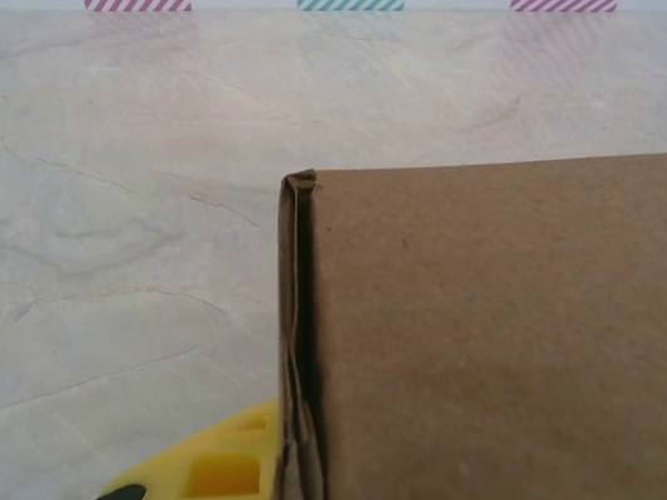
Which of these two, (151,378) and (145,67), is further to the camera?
(145,67)

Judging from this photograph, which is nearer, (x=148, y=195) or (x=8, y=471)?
(x=8, y=471)

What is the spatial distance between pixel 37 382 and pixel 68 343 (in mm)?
21

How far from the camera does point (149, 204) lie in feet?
0.907

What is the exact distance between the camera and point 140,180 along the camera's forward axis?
11.29 inches

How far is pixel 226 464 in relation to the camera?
7.2cm

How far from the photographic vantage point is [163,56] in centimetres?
36.2

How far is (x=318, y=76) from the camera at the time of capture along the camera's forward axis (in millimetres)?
352

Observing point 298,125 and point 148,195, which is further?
point 298,125

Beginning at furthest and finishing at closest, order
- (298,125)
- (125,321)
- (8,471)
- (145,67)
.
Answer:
(145,67)
(298,125)
(125,321)
(8,471)

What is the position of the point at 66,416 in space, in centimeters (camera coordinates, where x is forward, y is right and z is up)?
(20.5, -11.4, -7.1)

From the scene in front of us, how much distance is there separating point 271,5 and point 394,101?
0.491ft

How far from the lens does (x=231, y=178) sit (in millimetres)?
290

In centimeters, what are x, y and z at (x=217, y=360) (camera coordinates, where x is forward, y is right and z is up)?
(22.3, -5.3, -5.0)

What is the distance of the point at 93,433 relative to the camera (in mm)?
202

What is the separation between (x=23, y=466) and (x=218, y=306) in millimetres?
102

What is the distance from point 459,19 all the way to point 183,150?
25.2 centimetres

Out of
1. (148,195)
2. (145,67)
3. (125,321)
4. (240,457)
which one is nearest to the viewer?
(240,457)

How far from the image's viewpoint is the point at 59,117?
31.8cm

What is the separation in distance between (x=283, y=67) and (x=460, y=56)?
133mm

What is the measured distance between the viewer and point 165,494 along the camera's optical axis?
0.065 metres

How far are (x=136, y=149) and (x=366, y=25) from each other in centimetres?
20.9

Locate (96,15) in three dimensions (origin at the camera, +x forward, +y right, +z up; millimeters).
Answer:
(393, -195, 193)
